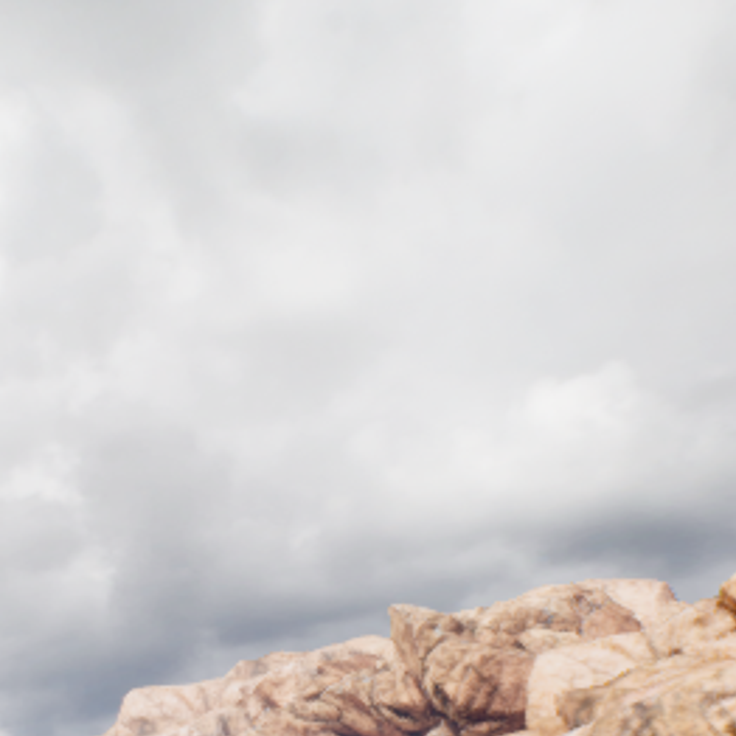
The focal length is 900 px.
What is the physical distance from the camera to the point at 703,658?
78.6 metres

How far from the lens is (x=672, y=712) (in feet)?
211

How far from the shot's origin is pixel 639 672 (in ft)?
265

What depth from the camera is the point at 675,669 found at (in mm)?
79497
